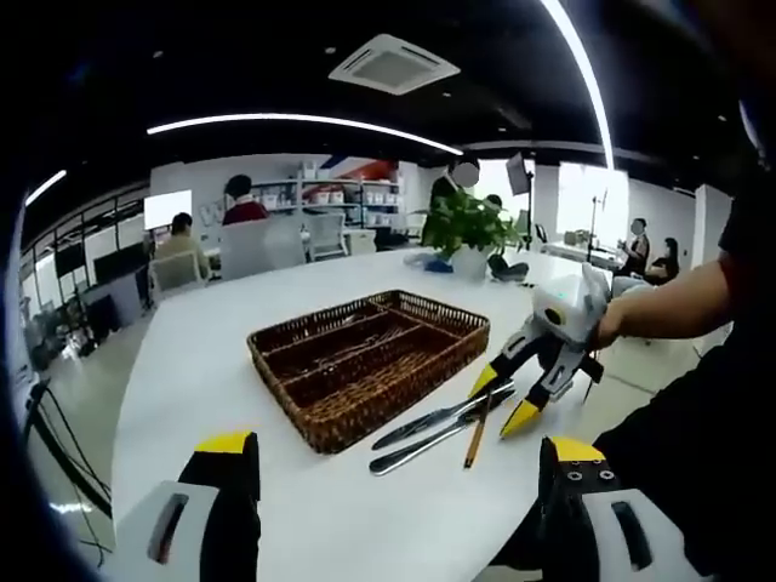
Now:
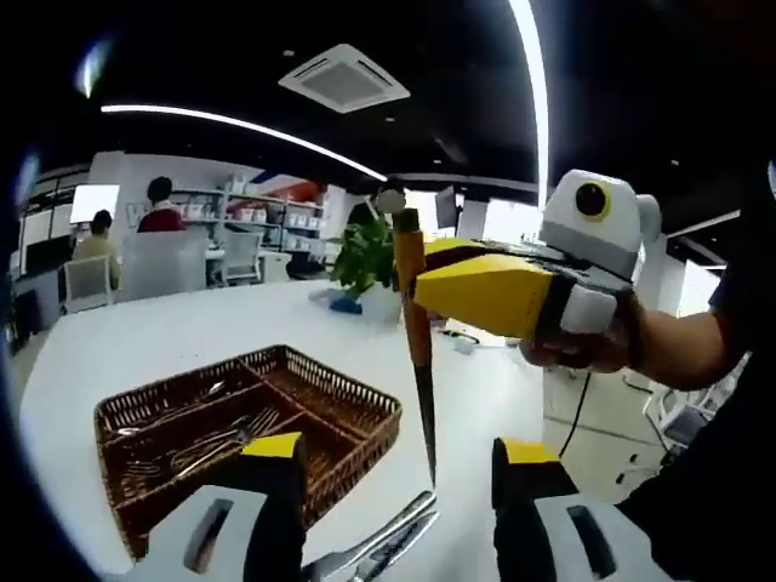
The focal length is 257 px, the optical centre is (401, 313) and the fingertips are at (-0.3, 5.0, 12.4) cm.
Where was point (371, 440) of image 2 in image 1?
[470, 338]
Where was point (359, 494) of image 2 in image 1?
[459, 378]
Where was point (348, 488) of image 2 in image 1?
[453, 372]
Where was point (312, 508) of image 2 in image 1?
[428, 376]
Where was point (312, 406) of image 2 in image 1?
[428, 321]
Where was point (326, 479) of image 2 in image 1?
[438, 358]
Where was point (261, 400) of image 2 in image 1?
[386, 323]
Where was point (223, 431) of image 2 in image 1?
[358, 344]
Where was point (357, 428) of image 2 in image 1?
[459, 335]
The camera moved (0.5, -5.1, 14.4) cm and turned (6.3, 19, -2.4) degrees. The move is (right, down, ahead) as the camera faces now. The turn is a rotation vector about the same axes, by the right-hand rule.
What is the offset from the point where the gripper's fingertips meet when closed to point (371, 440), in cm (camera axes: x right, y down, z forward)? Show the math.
Match in image 1: (470, 338)
Lens distortion: too large to triangulate
Depth ≈ 24.0 cm
Right of the camera ≈ -3.1 cm
Down from the camera ≈ 13.1 cm
Offset = (right, down, depth) - fingertips = (-3.1, 13.1, 24.0) - (-0.3, 5.0, 12.4) = (-2.8, 8.1, 11.6) cm
Between the fingers? no
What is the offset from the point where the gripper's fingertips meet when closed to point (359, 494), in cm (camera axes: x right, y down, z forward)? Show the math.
Match in image 1: (459, 378)
Lens distortion: too large to triangulate
Depth ≈ 21.5 cm
Right of the camera ≈ -4.4 cm
Down from the camera ≈ 18.7 cm
Offset = (right, down, depth) - fingertips = (-4.4, 18.7, 21.5) - (-0.3, 5.0, 12.4) = (-4.1, 13.7, 9.1) cm
Between the fingers? no
